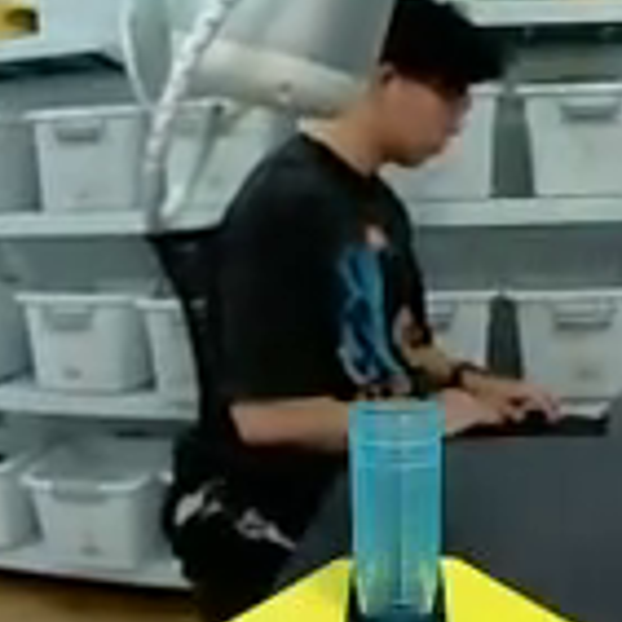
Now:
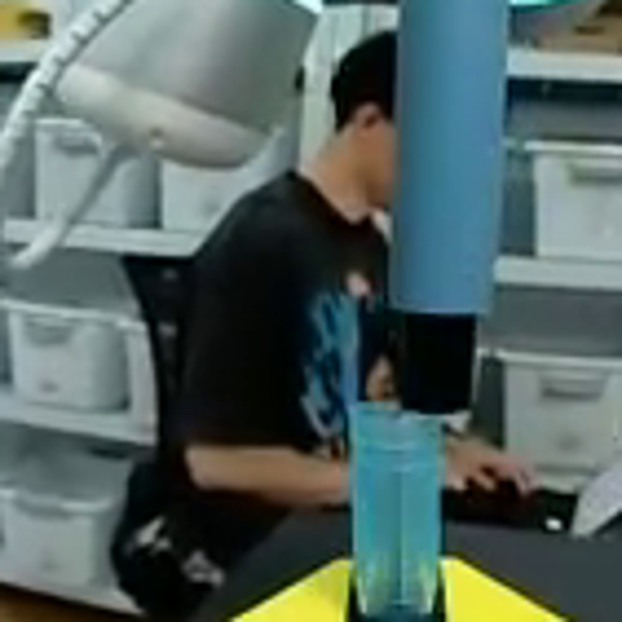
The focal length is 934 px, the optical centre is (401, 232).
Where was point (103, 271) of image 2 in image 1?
[121, 254]
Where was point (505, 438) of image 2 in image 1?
[525, 374]
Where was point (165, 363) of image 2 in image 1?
[200, 333]
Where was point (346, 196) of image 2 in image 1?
[358, 152]
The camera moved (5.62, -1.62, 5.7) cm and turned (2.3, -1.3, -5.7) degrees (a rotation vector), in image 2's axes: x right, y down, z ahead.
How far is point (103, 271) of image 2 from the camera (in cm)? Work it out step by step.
Same point in image 1: (121, 254)
Lens distortion: too large to triangulate
Depth by eye ≈ 243.5 cm
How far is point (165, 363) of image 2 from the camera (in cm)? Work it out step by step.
Same point in image 1: (200, 333)
Lens distortion: too large to triangulate
Depth by eye ≈ 129.2 cm
